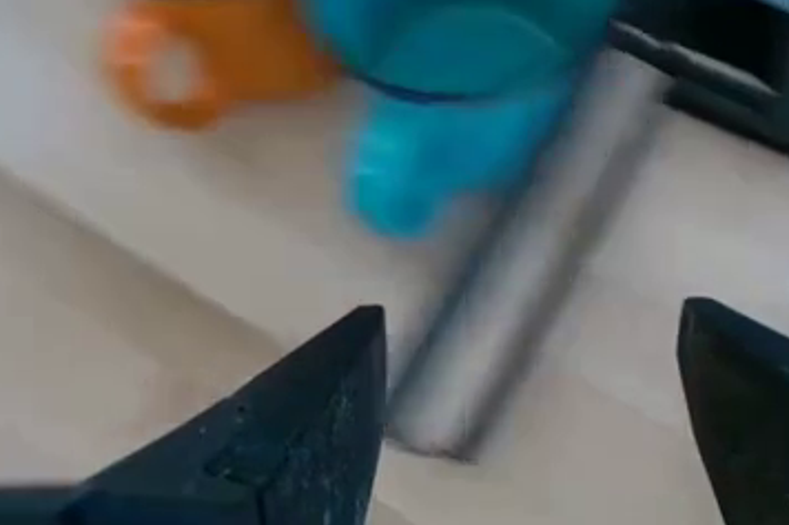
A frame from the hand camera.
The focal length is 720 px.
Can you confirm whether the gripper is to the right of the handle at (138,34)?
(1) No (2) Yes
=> (2) Yes
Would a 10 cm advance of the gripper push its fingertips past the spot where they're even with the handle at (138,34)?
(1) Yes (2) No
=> (2) No
